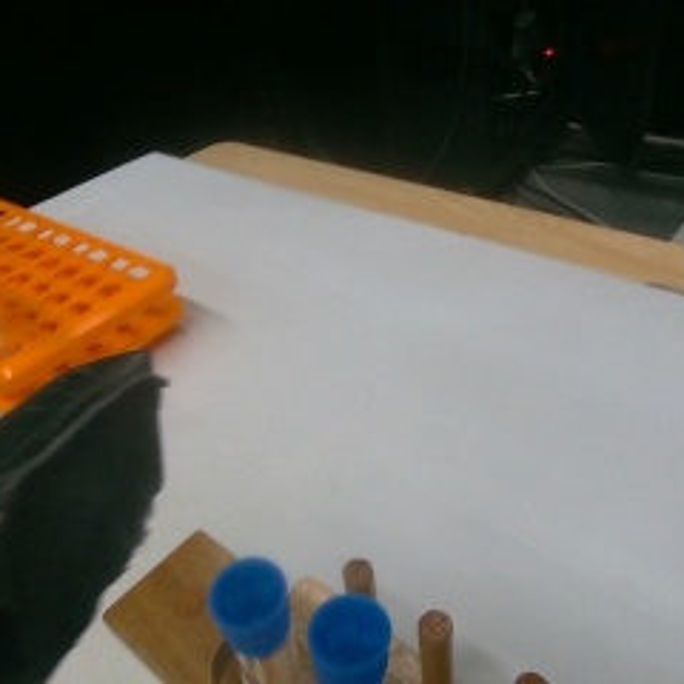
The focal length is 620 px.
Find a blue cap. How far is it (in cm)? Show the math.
Pixel: (351, 625)
Opposite edges: (309, 638), (389, 638)
Size in the image = 389 - 309 = 80 px
Actual size ≈ 1.5 cm
Distance from the camera = focal length * actual size / size in the image = 620 * 1.5 / 80 = 11.6 cm
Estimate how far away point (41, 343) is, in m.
0.338
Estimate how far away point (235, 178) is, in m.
0.615
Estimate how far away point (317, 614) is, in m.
0.124
